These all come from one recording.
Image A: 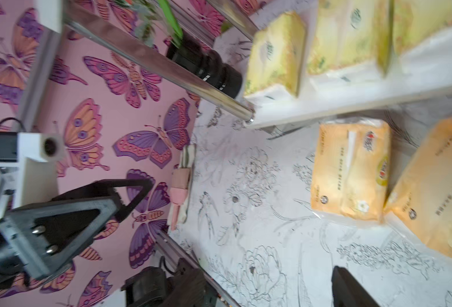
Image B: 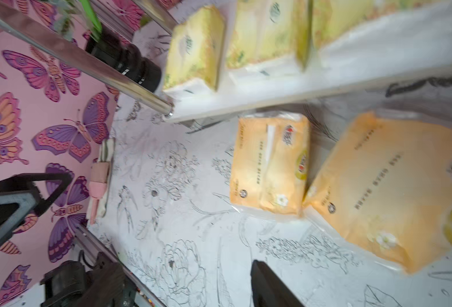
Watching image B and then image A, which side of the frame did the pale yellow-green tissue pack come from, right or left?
left

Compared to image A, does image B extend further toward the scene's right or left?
right

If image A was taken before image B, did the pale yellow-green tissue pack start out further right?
yes

